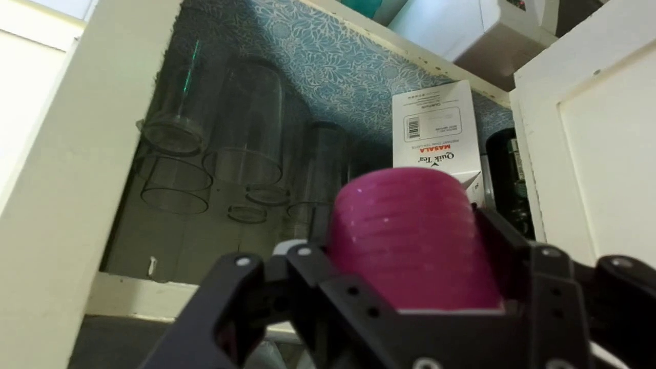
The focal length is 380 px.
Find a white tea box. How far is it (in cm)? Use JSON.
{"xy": [433, 123], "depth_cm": 44.5}
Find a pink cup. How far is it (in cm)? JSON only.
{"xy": [410, 245], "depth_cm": 13.1}
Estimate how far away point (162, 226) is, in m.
0.484
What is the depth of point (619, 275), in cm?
10.9
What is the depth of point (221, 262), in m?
0.115
